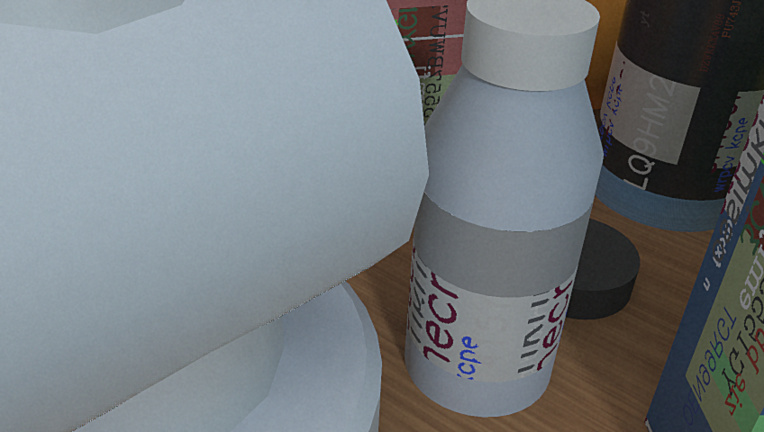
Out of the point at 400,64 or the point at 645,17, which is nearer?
the point at 400,64

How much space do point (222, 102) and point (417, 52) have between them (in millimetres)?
168

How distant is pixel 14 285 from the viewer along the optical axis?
11.0 cm

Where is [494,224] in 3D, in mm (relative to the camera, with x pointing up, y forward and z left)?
(-2, 186, -27)

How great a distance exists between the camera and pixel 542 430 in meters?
0.223

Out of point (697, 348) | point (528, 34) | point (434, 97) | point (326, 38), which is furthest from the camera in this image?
point (434, 97)

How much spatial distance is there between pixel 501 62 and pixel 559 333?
0.088 metres

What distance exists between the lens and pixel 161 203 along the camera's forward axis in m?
0.122

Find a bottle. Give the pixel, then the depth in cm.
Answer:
(504, 206), 18.2 cm

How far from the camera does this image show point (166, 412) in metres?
0.160

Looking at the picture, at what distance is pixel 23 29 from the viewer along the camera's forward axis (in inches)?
4.61

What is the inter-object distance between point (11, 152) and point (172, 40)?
0.031 meters

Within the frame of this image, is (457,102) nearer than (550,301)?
Yes

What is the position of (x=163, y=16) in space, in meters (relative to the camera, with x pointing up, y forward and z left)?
(0.033, 0.128, 0.036)

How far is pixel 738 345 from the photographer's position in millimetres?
174

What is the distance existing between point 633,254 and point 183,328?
180mm

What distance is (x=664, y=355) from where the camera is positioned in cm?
24.8

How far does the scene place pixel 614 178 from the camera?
306mm
